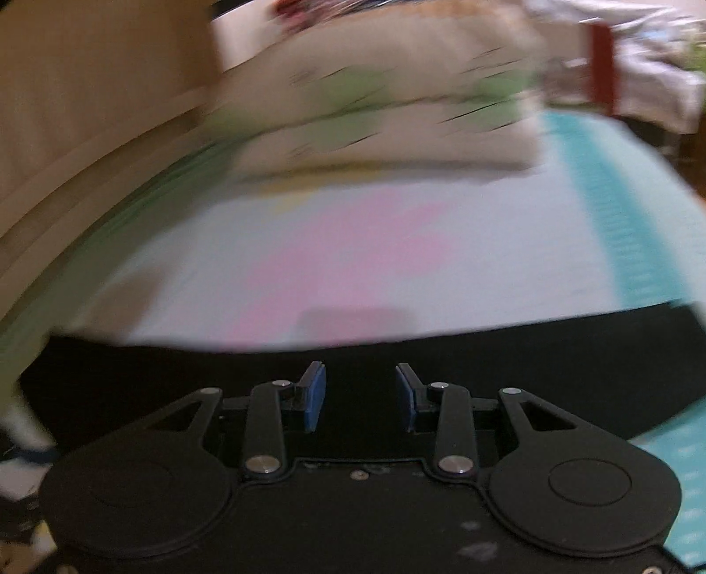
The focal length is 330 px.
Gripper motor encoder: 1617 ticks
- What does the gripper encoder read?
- The gripper motor encoder reads 1617 ticks.
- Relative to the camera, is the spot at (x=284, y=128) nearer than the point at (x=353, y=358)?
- No
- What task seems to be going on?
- Handling or folding black fabric
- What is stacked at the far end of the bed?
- Pale pillows with green patches
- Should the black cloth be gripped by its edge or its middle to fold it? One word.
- Edge
